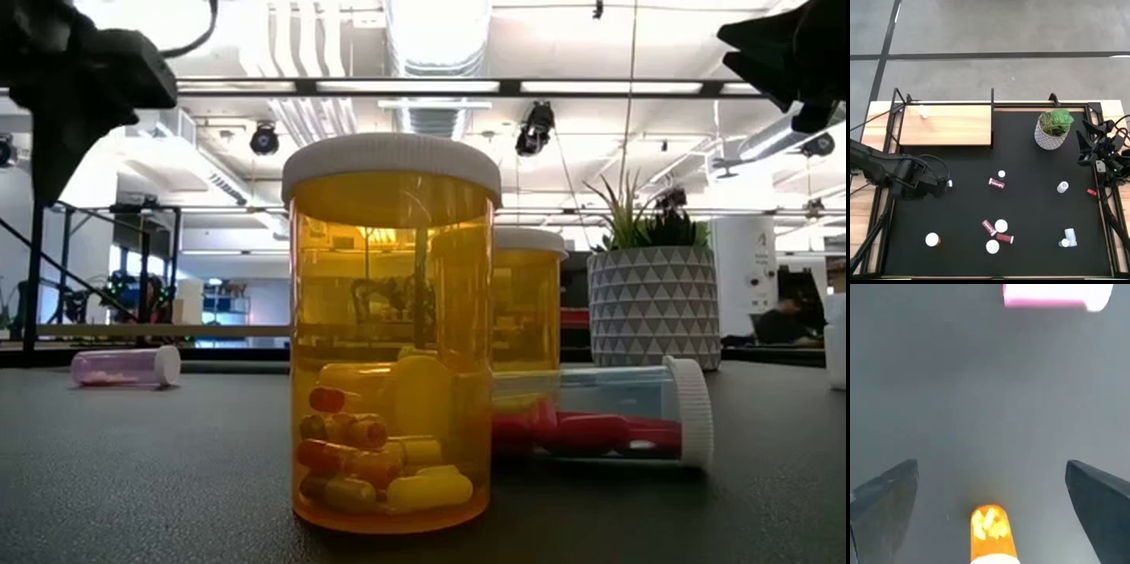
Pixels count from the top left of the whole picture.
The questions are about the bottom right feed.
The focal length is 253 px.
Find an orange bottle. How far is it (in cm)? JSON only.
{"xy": [991, 532], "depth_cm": 23.0}
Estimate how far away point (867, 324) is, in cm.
17.8
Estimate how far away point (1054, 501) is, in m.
0.261
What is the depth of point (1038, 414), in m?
0.215
